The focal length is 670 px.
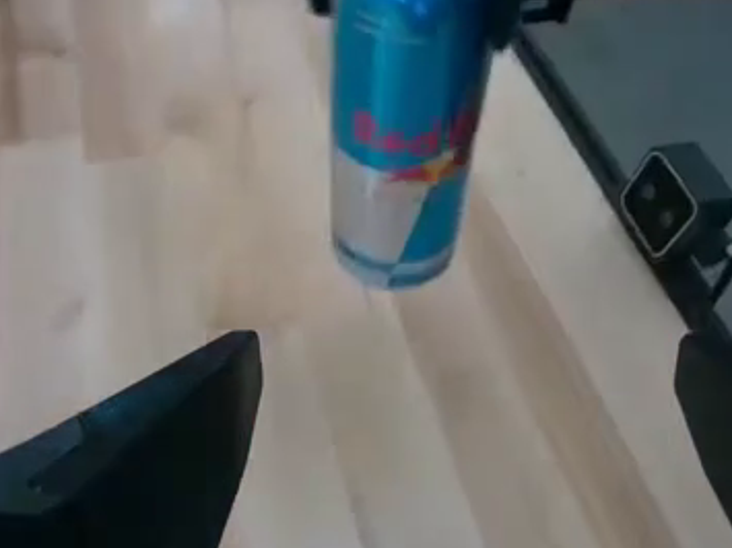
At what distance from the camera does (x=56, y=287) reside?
0.32m

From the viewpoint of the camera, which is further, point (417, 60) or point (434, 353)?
point (434, 353)

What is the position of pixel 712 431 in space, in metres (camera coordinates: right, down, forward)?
(0.050, 0.023, 0.094)

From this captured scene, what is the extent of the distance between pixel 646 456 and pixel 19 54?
411 millimetres

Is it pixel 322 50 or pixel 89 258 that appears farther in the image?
pixel 322 50

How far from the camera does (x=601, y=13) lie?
1.95m

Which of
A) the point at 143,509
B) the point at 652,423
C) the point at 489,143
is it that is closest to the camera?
the point at 143,509

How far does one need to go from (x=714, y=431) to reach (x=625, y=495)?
213 mm

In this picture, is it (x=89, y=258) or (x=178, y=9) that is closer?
(x=89, y=258)

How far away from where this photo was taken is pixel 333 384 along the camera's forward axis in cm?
30.3

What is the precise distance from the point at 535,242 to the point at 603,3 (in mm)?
1928

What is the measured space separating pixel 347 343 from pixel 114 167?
6.35 inches

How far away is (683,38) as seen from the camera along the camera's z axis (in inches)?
75.62

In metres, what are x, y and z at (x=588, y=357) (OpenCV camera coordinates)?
(0.108, 0.040, 0.319)

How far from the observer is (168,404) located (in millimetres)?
80

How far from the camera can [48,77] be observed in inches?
15.63

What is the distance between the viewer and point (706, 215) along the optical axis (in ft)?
1.02

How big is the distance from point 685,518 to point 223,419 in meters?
0.26

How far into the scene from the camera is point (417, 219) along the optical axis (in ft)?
0.81

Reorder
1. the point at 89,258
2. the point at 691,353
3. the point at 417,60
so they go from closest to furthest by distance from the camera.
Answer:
the point at 691,353 < the point at 417,60 < the point at 89,258

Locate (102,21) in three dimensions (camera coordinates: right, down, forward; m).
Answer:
(-0.168, -0.162, 0.429)

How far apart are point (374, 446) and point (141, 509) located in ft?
0.73

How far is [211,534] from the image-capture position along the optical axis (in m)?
0.09
